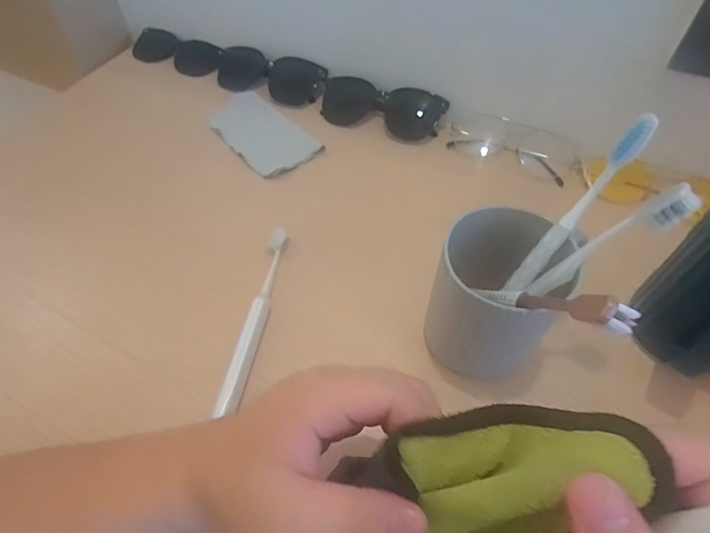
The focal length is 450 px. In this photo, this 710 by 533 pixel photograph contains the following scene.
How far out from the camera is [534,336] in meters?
0.325

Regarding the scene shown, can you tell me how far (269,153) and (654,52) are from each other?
0.373 m

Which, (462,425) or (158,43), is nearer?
(462,425)

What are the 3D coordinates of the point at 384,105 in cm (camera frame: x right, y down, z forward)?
(3.2, -17.7, 49.8)

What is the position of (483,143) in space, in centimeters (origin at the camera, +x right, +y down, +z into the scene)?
(13.5, -13.0, 48.2)

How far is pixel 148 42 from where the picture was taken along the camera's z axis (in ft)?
1.850

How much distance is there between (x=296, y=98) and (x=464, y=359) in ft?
1.176

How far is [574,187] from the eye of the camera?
1.492ft

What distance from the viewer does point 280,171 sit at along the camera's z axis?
0.461 m

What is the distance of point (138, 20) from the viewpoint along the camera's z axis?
1.931ft

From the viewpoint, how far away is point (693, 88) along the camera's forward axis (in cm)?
41.5

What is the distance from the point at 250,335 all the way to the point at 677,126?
1.401 feet

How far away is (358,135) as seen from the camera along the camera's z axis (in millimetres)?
496

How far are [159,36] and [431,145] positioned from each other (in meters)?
0.373

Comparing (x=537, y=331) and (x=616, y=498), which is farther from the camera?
(x=537, y=331)

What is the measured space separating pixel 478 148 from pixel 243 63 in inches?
11.53

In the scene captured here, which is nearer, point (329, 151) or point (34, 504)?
point (34, 504)

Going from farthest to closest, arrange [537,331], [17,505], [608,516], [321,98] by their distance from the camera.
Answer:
1. [321,98]
2. [537,331]
3. [17,505]
4. [608,516]

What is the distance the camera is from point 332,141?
489 mm

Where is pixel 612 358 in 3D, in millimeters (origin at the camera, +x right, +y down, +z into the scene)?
(195, 69, 353)

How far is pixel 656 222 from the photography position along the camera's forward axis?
240mm

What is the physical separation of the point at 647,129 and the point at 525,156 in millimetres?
232

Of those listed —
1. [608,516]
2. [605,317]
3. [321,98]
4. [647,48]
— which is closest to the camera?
[608,516]
